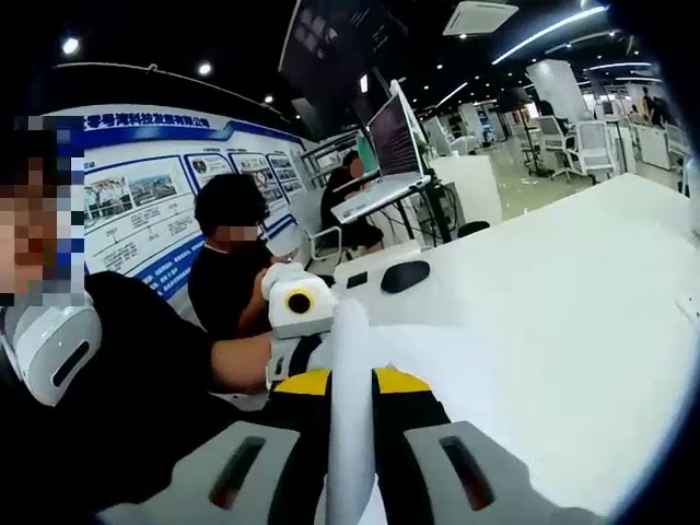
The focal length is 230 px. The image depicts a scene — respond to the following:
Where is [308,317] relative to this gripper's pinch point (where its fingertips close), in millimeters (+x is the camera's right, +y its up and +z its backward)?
(-53, 4, -92)

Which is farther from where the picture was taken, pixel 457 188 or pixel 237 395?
pixel 457 188

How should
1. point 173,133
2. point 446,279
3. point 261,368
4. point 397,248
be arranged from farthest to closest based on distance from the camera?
point 173,133
point 397,248
point 446,279
point 261,368

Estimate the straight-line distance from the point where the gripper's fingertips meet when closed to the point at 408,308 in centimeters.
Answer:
25.2

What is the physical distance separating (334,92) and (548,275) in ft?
2.83

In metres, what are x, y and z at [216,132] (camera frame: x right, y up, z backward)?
(-1.578, 1.550, -2.020)

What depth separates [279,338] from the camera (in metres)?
0.22

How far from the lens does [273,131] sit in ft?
12.03

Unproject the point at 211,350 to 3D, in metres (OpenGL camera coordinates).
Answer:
(-0.273, -0.167, -0.369)

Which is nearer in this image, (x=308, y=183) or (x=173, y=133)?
(x=173, y=133)

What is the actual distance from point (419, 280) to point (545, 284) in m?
0.23

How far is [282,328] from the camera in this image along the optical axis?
218 mm

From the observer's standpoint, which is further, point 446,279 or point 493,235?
point 493,235

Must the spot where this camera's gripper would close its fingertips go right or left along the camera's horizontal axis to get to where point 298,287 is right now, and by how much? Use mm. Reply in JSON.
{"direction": "left", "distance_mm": 64}

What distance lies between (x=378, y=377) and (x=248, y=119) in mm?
3912

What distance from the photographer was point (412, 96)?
432.1 centimetres

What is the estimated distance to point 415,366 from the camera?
25.0 cm

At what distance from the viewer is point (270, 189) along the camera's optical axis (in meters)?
2.96

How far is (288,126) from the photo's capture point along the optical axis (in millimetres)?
4276

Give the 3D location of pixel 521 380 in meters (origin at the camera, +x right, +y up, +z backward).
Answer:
(0.174, -0.117, -0.166)

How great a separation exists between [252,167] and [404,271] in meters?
2.93

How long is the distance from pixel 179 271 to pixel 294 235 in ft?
6.69

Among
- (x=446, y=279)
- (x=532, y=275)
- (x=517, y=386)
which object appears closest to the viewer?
(x=517, y=386)

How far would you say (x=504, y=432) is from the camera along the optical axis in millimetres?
129

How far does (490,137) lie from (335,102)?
17.610ft

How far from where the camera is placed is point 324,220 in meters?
2.04

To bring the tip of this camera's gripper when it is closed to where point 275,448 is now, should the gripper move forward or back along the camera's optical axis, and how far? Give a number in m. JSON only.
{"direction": "back", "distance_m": 0.080}
